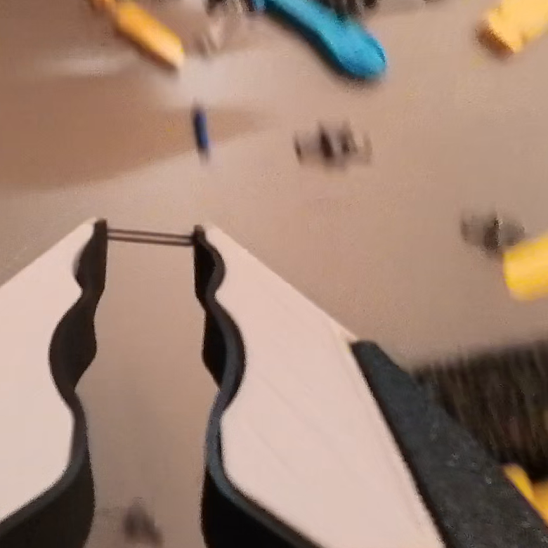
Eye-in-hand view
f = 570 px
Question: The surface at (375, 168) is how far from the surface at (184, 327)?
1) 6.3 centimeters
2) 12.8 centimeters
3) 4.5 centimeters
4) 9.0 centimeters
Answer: 2) 12.8 centimeters

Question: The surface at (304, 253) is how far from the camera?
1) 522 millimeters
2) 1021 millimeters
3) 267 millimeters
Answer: 3) 267 millimeters

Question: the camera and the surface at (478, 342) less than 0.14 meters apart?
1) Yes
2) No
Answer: 2) No

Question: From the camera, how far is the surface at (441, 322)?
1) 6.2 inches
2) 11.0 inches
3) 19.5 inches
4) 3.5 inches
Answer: 2) 11.0 inches

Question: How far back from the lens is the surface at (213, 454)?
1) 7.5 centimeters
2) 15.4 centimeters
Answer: 1) 7.5 centimeters

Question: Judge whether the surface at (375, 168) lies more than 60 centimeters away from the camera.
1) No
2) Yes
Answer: 1) No

